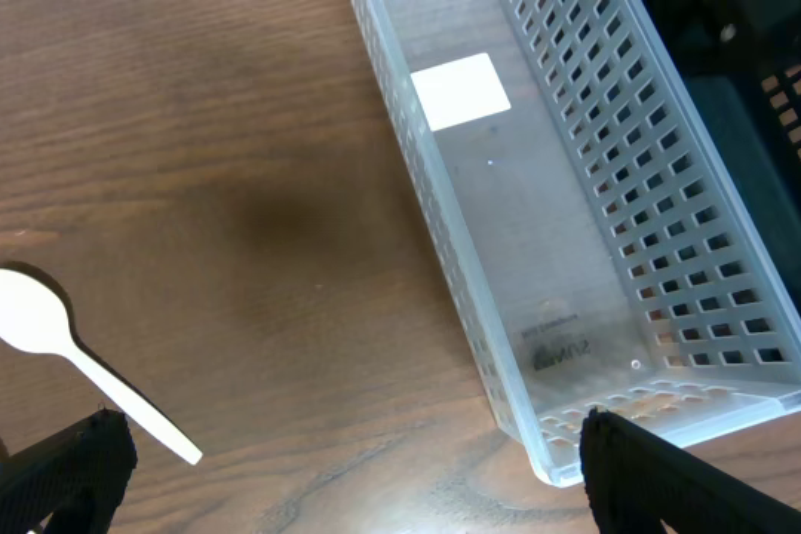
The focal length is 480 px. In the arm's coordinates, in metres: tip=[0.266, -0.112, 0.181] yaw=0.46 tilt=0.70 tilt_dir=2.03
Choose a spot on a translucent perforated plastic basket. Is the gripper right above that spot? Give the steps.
Translucent perforated plastic basket: at (629, 316)
Where the gripper would land: (346, 406)
Error right in the picture ≈ 0.170 m
Error up in the picture ≈ 0.054 m
Picture right, in the arm's axes = (cos(yaw), sin(yaw)) = (cos(0.46), sin(0.46)) = (0.896, 0.444)
Picture up, in the arm's axes = (-sin(yaw), cos(yaw)) = (-0.444, 0.896)
Move = error right * picture right + error up * picture up = 0.170 * (0.896, 0.444) + 0.054 * (-0.444, 0.896) = (0.128, 0.124) m
Target = tip + move = (0.266, -0.112) + (0.128, 0.124) = (0.394, 0.012) m
Length of the move = sqrt(0.128^2 + 0.124^2) = 0.178 m
Lined up (within 0.02 m)? 0.178 >= 0.02, so no
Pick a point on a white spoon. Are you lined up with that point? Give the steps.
White spoon: at (22, 309)
Where the gripper would land: (346, 406)
Error right in the picture ≈ -0.197 m
Error up in the picture ≈ 0.054 m
Picture right, in the arm's axes = (cos(yaw), sin(yaw)) = (cos(0.46), sin(0.46)) = (0.896, 0.444)
Picture up, in the arm's axes = (-sin(yaw), cos(yaw)) = (-0.444, 0.896)
Move = error right * picture right + error up * picture up = -0.197 * (0.896, 0.444) + 0.054 * (-0.444, 0.896) = (-0.200, -0.039) m
Target = tip + move = (0.266, -0.112) + (-0.200, -0.039) = (0.066, -0.151) m
Length of the move = sqrt((-0.200)^2 + (-0.039)^2) = 0.204 m
Lined up (within 0.02 m)? 0.204 >= 0.02, so no
